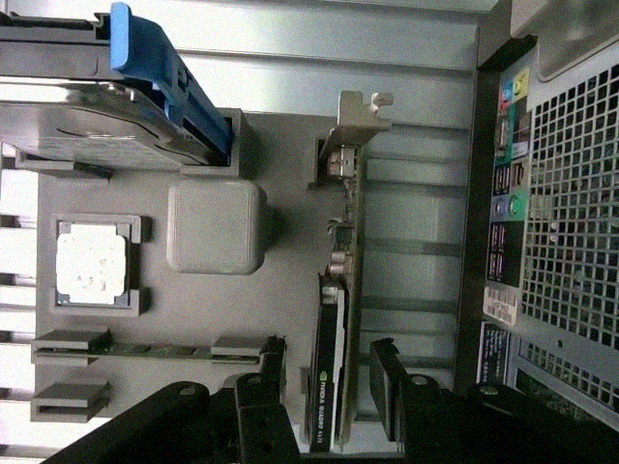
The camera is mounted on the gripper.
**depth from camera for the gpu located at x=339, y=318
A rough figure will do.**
18 cm.

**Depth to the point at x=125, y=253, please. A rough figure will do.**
24 cm.

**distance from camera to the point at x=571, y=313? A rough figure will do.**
17 cm.

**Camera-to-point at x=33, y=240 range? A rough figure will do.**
26 cm.

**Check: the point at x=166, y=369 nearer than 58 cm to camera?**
Yes.

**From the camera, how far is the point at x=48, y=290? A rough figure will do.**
25 cm.

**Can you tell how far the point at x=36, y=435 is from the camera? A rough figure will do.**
26 cm.

